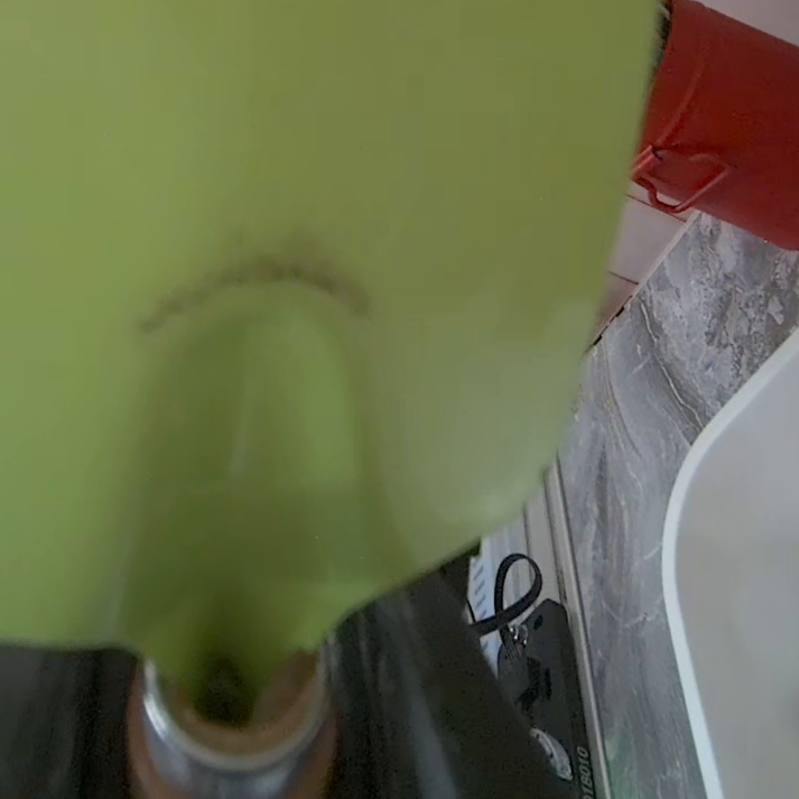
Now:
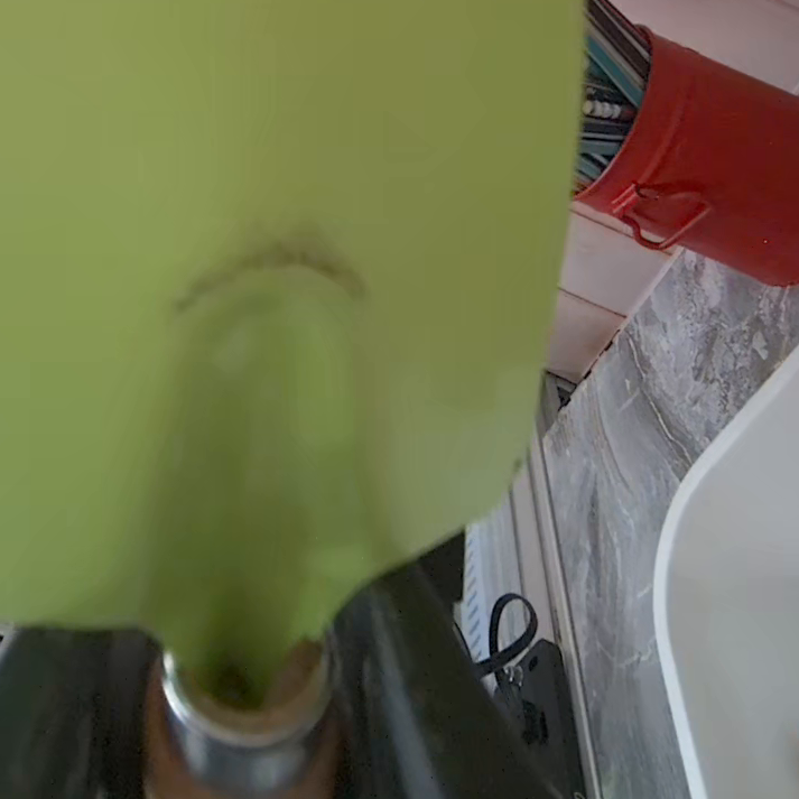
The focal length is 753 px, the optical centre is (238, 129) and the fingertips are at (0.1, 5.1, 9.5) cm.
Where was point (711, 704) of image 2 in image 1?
[718, 664]
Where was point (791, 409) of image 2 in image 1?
out of view
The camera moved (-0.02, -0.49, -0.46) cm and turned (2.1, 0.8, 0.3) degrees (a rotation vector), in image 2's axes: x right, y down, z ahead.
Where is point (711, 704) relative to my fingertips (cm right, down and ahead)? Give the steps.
Same point in image 1: (718, 664)
Lens distortion: small
With the camera's turn undone = (718, 664) rotated by (-2.1, -0.8, -0.3) degrees = (719, 699)
Parallax in x = 719 − 711 = 8 px, too small to triangulate
Estimated depth ≈ 25.9 cm
Right of the camera ≈ 16.4 cm
Down from the camera ≈ 18.5 cm
From the fingertips = (right, down, depth) − fingertips = (16.4, 18.5, 25.9) − (0.1, 5.1, 9.5) = (16.3, 13.4, 16.4) cm
Between the fingers? no
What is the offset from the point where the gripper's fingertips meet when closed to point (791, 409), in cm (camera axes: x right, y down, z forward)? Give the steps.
Same point in image 1: out of view, so can't triangulate
Estimated depth ≈ 26.5 cm
Right of the camera ≈ 19.6 cm
Down from the camera ≈ 9.2 cm
From the fingertips = (right, down, depth) − fingertips = (19.6, 9.2, 26.5) − (0.1, 5.1, 9.5) = (19.5, 4.1, 17.0) cm
Between the fingers? no
